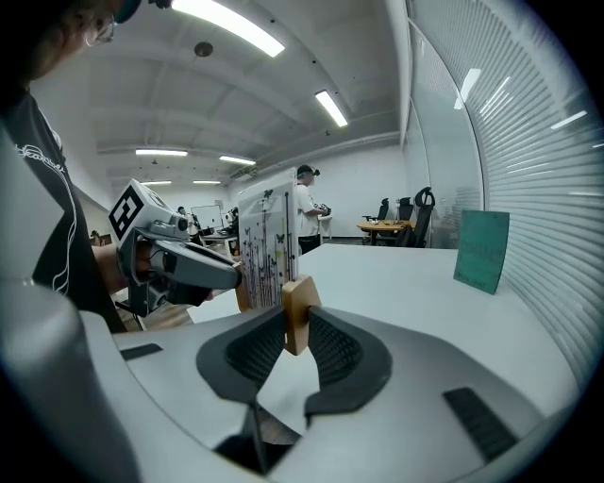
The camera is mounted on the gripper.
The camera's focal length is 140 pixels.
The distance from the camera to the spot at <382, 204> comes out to 3.46m.
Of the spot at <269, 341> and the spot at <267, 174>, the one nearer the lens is the spot at <269, 341>.
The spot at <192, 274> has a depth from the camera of 0.12m.
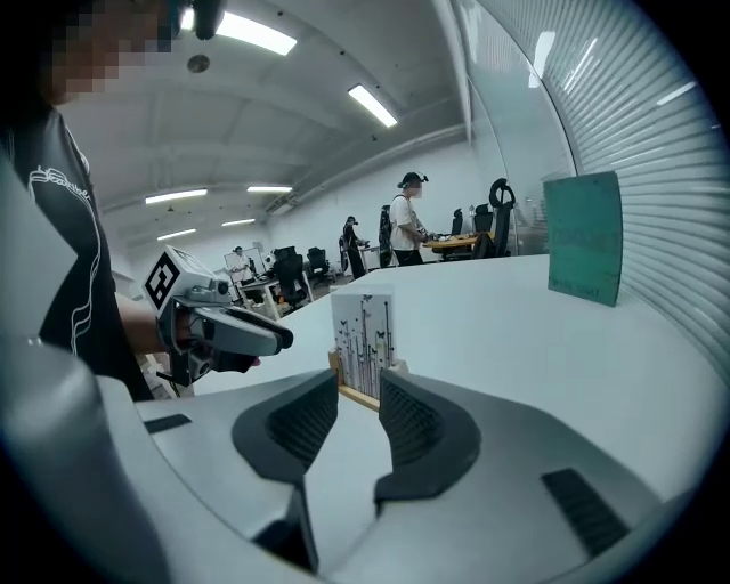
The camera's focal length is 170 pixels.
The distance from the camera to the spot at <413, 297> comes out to 0.51m.
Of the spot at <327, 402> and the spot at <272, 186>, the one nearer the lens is the spot at <327, 402>.
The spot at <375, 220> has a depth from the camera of 4.39m.
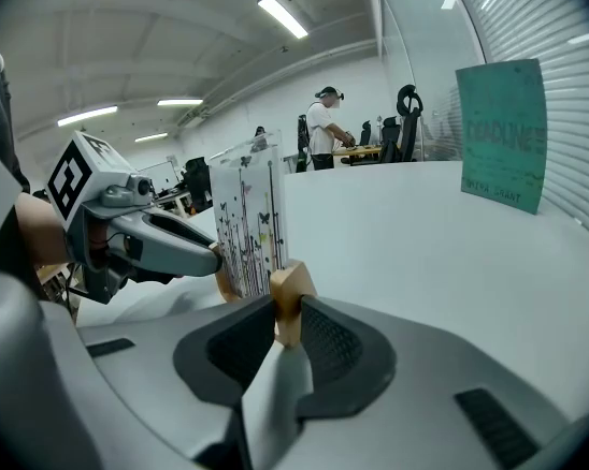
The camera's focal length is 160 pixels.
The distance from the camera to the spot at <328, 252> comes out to 0.22m.
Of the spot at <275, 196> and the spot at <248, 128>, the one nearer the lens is the spot at <275, 196>.
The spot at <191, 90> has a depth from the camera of 3.24m.
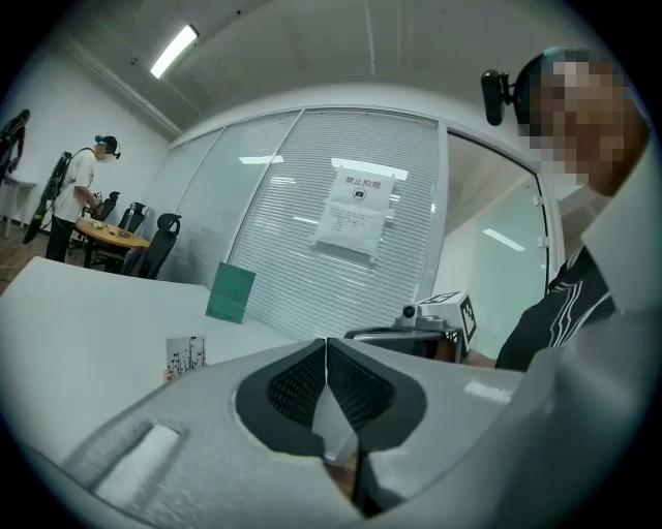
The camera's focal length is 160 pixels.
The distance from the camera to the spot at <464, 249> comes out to 1.42m.
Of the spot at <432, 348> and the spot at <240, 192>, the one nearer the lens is the spot at <432, 348>.
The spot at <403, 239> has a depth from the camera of 0.70m.
